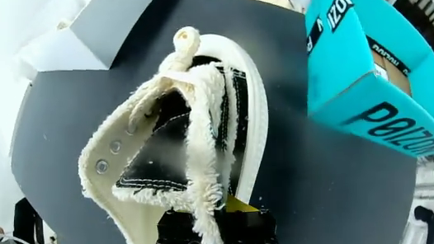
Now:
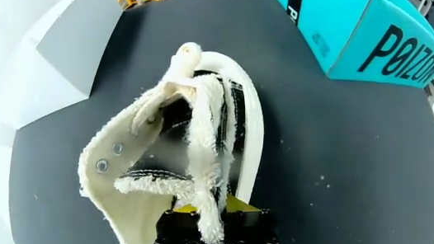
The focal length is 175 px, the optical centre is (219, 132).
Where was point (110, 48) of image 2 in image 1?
[139, 25]
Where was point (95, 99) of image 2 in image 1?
[113, 73]
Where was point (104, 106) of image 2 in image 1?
[120, 80]
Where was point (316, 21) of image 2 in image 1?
[322, 63]
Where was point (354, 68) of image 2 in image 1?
[336, 120]
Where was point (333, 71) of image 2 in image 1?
[317, 115]
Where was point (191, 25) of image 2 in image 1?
[213, 27]
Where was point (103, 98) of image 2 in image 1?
[120, 76]
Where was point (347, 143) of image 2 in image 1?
[298, 180]
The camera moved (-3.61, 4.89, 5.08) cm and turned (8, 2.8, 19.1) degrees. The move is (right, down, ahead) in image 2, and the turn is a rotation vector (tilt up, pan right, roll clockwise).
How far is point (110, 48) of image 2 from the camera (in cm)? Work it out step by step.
Same point in image 1: (139, 25)
Lens distortion: too large to triangulate
Depth by eye ~ 27.7 cm
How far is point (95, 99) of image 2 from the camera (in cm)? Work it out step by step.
Same point in image 1: (113, 73)
Lens distortion: too large to triangulate
Depth by eye ~ 23.3 cm
